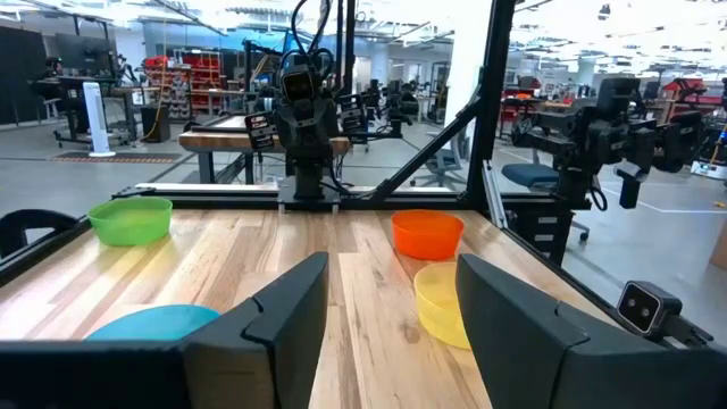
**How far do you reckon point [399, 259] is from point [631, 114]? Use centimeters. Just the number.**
61.5

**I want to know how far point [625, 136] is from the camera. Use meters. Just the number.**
0.734

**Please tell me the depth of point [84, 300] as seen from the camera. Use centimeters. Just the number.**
40.5

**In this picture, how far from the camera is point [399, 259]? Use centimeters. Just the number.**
56.5

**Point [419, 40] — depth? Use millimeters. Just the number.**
4395

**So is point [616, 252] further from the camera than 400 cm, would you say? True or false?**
False.

